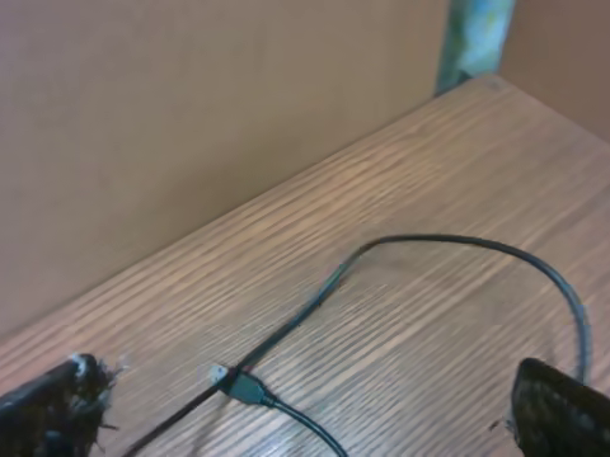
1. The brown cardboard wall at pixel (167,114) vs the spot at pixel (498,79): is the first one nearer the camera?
Yes
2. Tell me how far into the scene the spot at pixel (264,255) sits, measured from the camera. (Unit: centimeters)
Somewhere near 32.3 centimeters.
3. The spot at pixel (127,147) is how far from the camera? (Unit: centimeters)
About 26.6 centimeters from the camera.
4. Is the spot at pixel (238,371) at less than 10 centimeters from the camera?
No
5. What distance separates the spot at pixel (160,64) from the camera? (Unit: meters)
About 0.243 meters from the camera.
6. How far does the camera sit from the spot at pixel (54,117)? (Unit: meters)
Maybe 0.231 meters.
